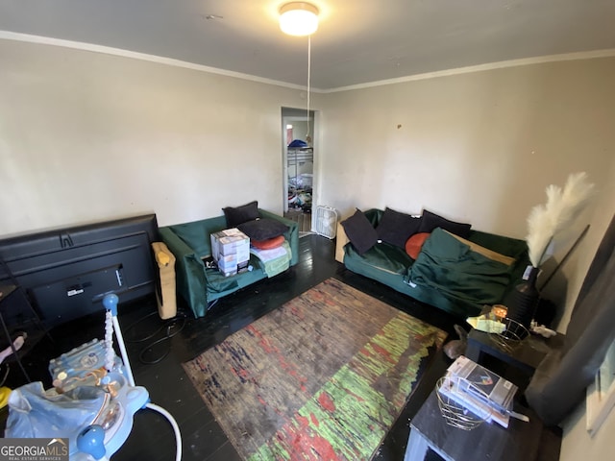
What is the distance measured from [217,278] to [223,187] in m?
1.17

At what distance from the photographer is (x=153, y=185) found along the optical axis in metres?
2.45

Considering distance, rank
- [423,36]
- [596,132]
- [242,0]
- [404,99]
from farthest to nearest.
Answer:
[404,99] > [596,132] > [423,36] > [242,0]

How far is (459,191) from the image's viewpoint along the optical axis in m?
2.71

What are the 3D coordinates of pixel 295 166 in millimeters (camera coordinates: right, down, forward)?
(-283, -1504, 5730)

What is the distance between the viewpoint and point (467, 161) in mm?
2594

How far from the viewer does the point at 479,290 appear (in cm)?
218

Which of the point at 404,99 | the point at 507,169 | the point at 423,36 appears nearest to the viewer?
the point at 423,36

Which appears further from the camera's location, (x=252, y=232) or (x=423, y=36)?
(x=252, y=232)

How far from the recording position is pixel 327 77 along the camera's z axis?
2.82 meters

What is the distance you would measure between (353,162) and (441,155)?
120cm

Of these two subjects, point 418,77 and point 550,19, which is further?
point 418,77

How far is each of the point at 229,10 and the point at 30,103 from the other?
5.48 feet

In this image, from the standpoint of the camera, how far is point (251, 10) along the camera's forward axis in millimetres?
1293

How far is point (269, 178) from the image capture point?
3426 millimetres

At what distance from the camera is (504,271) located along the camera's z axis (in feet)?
7.04

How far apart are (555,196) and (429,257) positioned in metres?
1.26

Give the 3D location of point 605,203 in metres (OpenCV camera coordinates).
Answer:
(2.00, -0.18, 1.64)

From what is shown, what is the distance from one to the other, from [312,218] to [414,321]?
96.9 inches

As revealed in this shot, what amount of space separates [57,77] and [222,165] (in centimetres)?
143

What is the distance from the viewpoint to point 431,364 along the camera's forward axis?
1.86 meters

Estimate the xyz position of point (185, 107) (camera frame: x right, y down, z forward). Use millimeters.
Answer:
(-1235, -1254, 2473)

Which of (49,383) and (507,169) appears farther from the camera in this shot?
(507,169)
